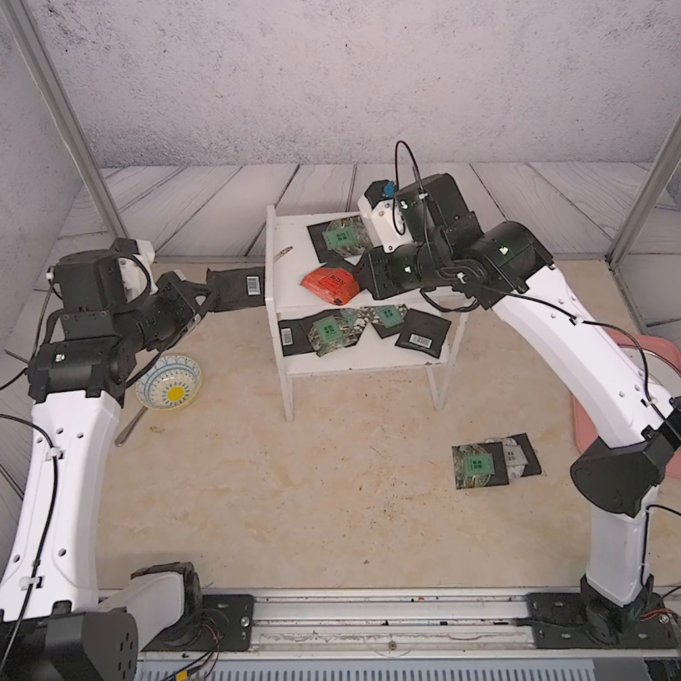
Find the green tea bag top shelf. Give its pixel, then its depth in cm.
(348, 239), 79.6 cm
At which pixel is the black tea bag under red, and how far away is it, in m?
(232, 288), 0.729 m
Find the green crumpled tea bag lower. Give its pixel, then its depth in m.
(326, 334), 0.881 m
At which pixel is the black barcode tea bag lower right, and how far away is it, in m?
(419, 332), 0.886 m
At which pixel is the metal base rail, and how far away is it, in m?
(214, 633), 0.732 m
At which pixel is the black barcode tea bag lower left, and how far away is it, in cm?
(293, 334), 89.2 cm
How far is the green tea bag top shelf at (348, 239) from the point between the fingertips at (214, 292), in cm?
21.8
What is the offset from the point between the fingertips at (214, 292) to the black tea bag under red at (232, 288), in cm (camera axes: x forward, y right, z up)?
0.2, 2.5, 0.5
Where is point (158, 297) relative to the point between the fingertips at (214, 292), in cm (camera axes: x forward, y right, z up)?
-9.9, -4.4, -0.7
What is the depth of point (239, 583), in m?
0.793
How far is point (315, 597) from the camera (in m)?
0.779
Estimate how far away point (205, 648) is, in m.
0.720
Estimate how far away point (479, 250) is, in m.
0.505
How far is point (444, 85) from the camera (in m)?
0.959
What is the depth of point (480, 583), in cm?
78.3
